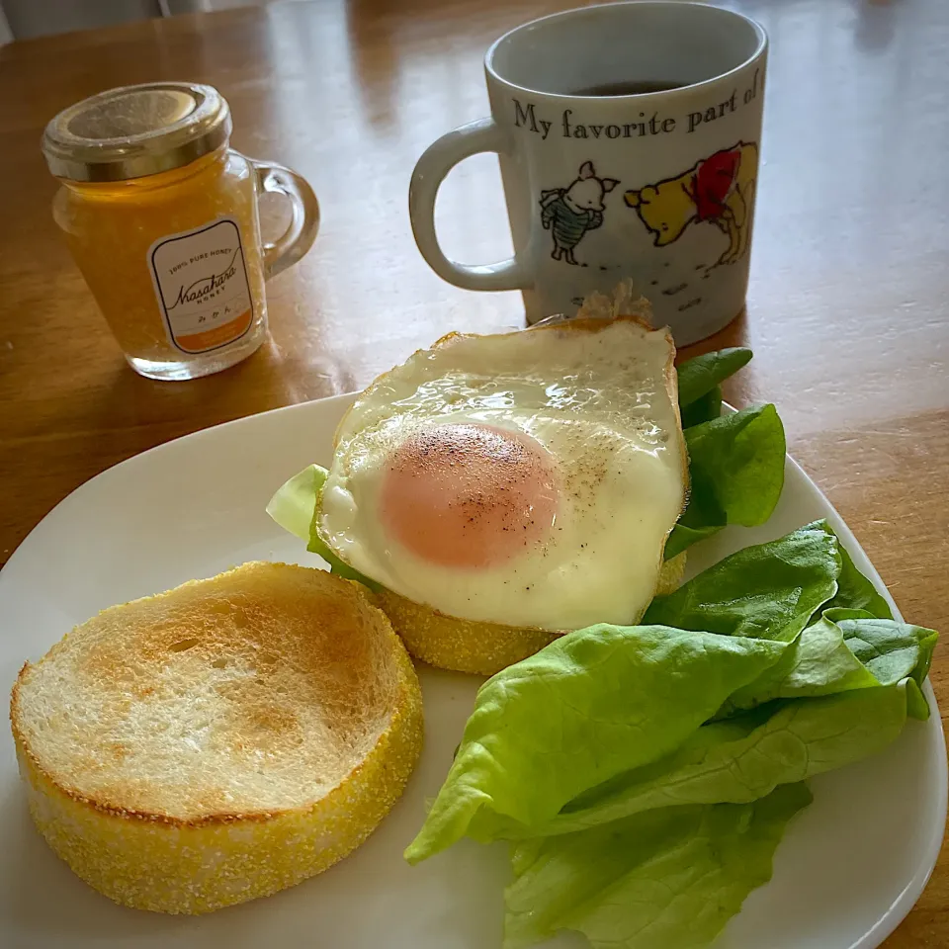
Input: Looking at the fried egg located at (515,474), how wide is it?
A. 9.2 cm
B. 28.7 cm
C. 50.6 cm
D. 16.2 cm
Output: A
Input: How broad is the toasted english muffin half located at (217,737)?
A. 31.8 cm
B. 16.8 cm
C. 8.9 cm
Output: C
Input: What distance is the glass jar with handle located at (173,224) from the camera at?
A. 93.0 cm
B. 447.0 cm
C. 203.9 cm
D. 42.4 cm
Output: D
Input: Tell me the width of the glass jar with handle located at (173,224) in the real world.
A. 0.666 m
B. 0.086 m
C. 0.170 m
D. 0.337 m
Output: B
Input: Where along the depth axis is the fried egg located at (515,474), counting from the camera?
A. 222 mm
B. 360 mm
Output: B
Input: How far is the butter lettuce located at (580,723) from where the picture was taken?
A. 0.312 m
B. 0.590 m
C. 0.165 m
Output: A
